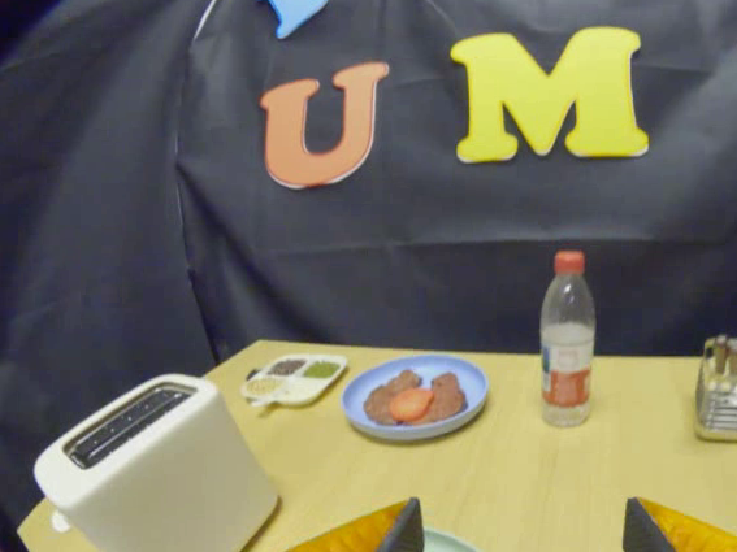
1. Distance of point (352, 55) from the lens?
It's about 86.1 centimeters away.
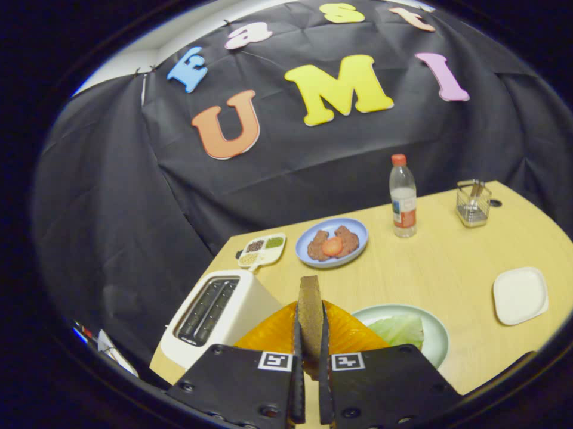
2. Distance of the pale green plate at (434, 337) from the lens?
It's about 16.3 centimeters away.
